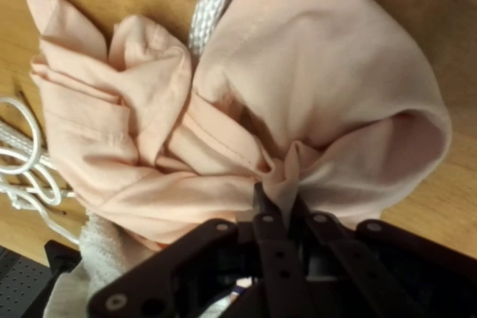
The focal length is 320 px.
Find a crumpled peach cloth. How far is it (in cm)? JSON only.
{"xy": [216, 154], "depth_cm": 17.7}
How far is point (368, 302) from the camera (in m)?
0.078
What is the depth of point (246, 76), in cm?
16.0
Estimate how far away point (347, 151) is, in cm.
14.9
